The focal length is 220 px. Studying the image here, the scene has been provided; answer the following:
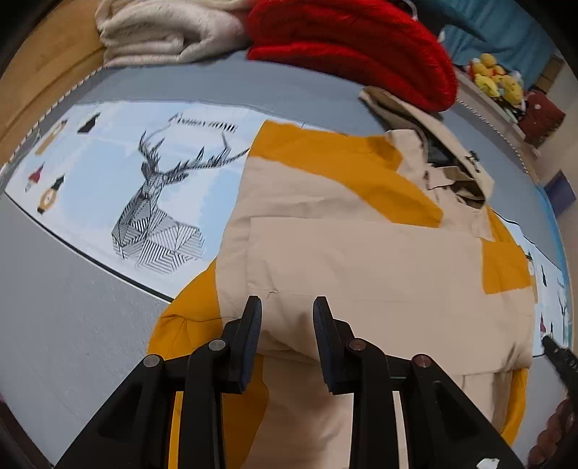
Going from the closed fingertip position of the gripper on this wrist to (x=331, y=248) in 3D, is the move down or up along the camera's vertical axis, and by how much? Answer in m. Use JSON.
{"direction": "up", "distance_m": 0.033}

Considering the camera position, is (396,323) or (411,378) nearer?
(411,378)

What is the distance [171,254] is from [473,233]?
42.3 centimetres

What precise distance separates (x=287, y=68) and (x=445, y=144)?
1.308ft

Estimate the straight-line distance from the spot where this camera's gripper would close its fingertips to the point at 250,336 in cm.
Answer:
4.4

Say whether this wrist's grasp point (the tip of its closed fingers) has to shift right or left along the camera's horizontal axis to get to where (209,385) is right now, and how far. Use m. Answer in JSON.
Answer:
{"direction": "left", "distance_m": 0.024}

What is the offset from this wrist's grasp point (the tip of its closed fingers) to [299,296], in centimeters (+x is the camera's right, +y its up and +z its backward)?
(1.0, -0.7, -4.9)

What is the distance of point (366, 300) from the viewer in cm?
18.7

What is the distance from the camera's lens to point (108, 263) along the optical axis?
0.19m

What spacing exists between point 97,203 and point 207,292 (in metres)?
0.21

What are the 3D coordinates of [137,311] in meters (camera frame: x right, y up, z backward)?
(-0.146, -0.065, -0.175)

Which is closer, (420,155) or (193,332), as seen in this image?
(193,332)

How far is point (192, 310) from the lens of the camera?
0.17m

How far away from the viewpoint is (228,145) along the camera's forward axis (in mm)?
278

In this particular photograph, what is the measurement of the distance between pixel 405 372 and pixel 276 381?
0.13 metres

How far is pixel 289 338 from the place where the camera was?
0.545 feet

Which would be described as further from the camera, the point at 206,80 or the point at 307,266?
the point at 206,80

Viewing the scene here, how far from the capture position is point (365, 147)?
303mm

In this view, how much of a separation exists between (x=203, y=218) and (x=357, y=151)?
231 millimetres

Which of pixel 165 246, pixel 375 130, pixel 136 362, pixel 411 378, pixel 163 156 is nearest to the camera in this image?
pixel 411 378

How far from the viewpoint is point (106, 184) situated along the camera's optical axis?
226 millimetres

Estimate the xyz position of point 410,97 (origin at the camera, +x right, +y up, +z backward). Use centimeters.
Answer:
(31.8, 38.4, -41.4)

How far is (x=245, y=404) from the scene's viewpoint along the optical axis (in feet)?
0.50

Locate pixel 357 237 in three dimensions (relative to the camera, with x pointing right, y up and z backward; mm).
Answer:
(68, 8, -211)

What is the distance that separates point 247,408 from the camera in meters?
0.15

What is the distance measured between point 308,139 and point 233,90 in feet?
0.76

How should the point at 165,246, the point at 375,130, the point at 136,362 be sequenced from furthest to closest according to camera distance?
the point at 375,130, the point at 165,246, the point at 136,362
